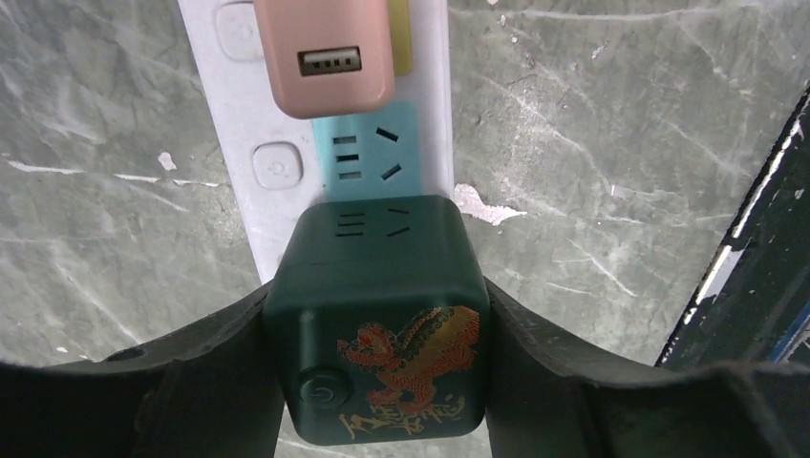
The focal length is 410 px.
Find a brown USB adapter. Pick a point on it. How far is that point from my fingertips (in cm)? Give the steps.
Where the fingertips would meet: pixel (387, 280), depth ≈ 14.9 cm
Brown USB adapter: pixel (325, 35), depth ≈ 8.0 cm
Ahead = object depth − fingertip depth = 8.0 − 14.9 = -6.9 cm
Right of the fingertips ≈ -0.9 cm
Down from the fingertips ≈ -5.6 cm
Straight-line distance = √(ahead² + right² + down²) = √((-6.9)² + (-0.9)² + (-5.6)²) = 8.9 cm
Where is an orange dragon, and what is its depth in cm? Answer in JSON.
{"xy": [412, 357], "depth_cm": 10.2}
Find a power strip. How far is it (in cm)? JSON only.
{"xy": [268, 142], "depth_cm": 13.6}
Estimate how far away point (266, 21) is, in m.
0.08
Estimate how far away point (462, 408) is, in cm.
11.1
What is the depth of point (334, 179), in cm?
14.0
